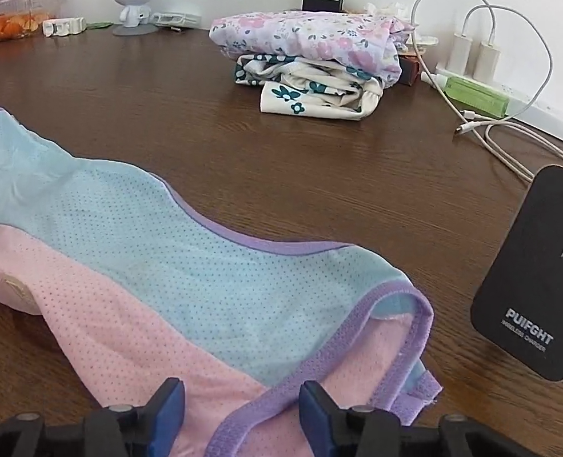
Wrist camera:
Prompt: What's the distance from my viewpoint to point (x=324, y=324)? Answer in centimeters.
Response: It's about 17.9 centimeters away.

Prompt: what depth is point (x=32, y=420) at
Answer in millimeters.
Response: Depth: 72 millimeters.

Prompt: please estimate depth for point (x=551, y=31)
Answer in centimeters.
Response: Depth: 49.1 centimeters.

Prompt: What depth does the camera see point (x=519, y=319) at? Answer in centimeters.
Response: The camera is 16.9 centimeters from point (x=519, y=319).

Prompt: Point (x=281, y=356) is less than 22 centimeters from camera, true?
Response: Yes

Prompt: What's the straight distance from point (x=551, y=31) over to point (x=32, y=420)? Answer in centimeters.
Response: Straight line: 70.7 centimeters.

